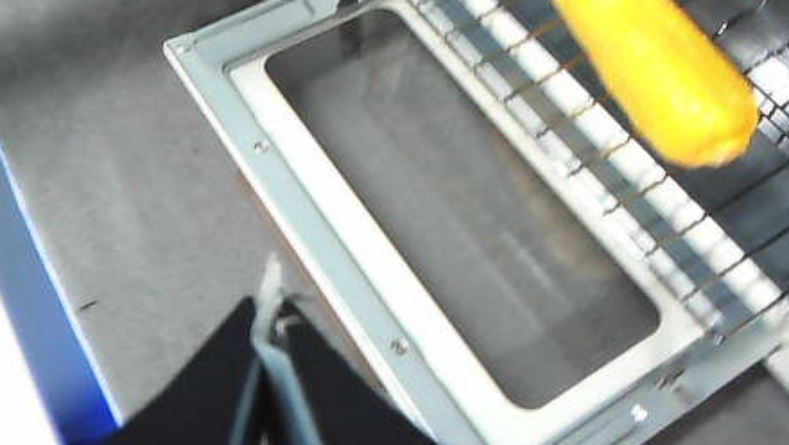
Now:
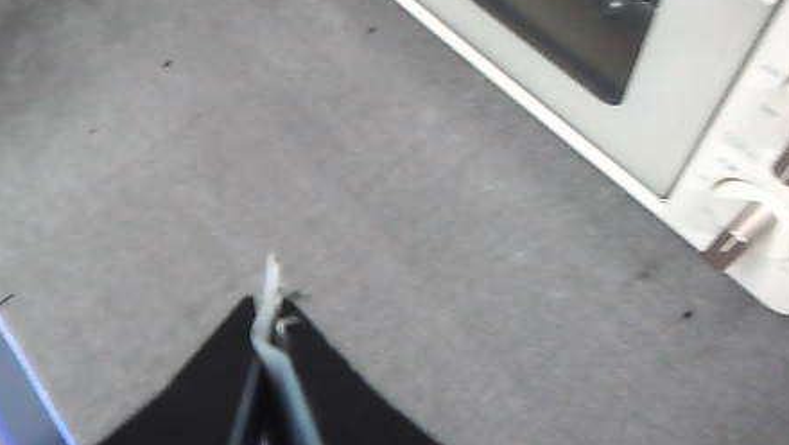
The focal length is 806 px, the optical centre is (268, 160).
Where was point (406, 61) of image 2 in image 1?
[511, 152]
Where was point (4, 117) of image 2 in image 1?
[103, 117]
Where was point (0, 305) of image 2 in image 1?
[83, 310]
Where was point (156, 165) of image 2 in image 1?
[257, 200]
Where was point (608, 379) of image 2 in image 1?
out of view
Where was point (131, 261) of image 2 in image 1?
[223, 291]
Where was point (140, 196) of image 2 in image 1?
[238, 227]
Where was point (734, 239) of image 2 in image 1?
out of view
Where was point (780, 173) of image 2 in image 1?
out of view
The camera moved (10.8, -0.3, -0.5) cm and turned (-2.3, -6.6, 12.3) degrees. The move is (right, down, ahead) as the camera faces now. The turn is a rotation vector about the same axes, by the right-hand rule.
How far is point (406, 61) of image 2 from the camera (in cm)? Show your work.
Match in image 1: (511, 152)
Lens distortion: small
Without the rotation = (511, 152) rotated by (2.3, 6.6, -12.3) degrees = (605, 55)
Shift in x = 605 − 406 = 199 px
Pixels from centre = 605 − 268 = 337 px
Depth = (focal length × move right − pixels from centre × move ahead) ÷ shift = (806 × 10.8 − 337 × (-0.5)) ÷ 199 = (8704.8 − (-168.5)) ÷ 199 = 8873.3 ÷ 199 = 44.6 cm
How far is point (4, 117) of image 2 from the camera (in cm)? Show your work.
Match in image 1: (103, 117)
Lens distortion: small
Without the rotation = (103, 117) rotated by (2.3, 6.6, -12.3) degrees = (188, 112)
Shift in x = 188 − 4 = 184 px
Pixels from centre = 188 − 268 = -80 px
Depth = (focal length × move right − pixels from centre × move ahead) ÷ shift = (806 × 10.8 − (-80) × (-0.5)) ÷ 184 = (8704.8 − 40) ÷ 184 = 8664.8 ÷ 184 = 47.1 cm
